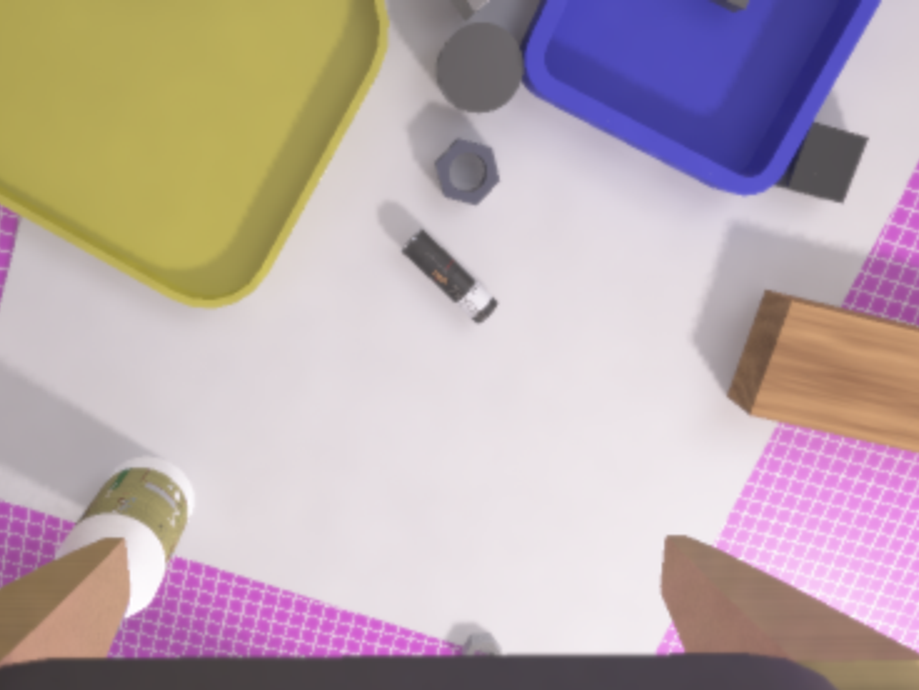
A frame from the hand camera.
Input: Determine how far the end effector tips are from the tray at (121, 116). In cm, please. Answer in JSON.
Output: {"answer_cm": 33.3}
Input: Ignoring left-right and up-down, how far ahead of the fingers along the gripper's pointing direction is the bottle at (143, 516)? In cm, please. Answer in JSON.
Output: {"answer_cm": 24.3}
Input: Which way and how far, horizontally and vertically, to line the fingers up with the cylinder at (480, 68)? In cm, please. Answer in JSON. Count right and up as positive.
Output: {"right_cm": 3.7, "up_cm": 8.3}
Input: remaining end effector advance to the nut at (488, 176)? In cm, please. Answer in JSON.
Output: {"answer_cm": 29.7}
